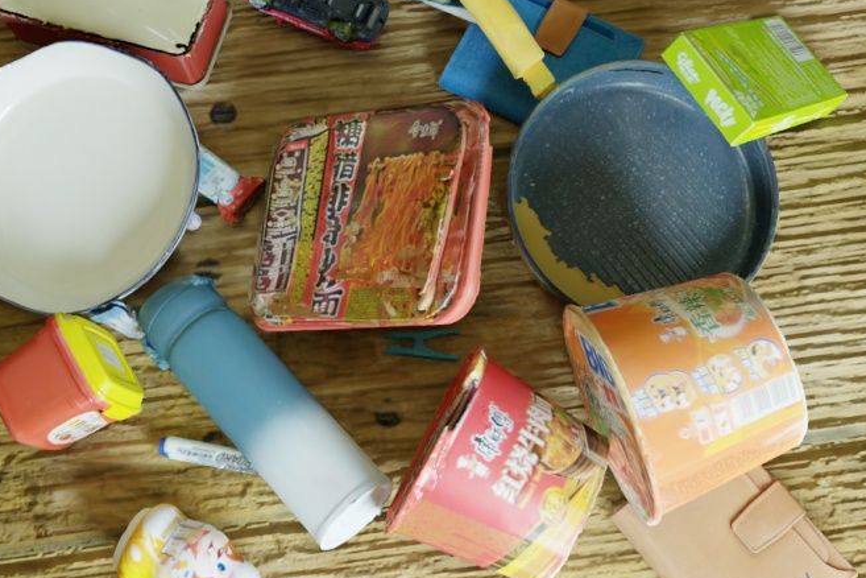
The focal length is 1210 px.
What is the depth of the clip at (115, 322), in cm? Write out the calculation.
Edge pixels: (91, 310), (143, 337)
Actual size across the view ≈ 4.3 cm
Size in the image = √((143 - 91)² + (337 - 310)²) = 59 px
Distance from the camera = focal length · actual size / size in the image = 1210 · 4.3 / 59 = 88.2 cm
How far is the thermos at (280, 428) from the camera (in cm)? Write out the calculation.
Edge pixels: (157, 292), (366, 526)
Actual size across the view ≈ 21.8 cm
Size in the image = √((366 - 157)² + (526 - 292)²) = 314 px
Distance from the camera = focal length · actual size / size in the image = 1210 · 21.8 / 314 = 84.0 cm
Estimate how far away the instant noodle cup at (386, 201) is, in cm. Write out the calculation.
Edge pixels: (262, 215), (486, 215)
Actual size across the view ≈ 15.9 cm
Size in the image = 486 - 262 = 224 px
Distance from the camera = focal length · actual size / size in the image = 1210 · 15.9 / 224 = 85.9 cm
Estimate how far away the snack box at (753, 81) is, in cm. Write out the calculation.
Edge pixels: (661, 55), (845, 98)
Actual size across the view ≈ 13.8 cm
Size in the image = √((845 - 661)² + (98 - 55)²) = 189 px
Distance from the camera = focal length · actual size / size in the image = 1210 · 13.8 / 189 = 88.3 cm
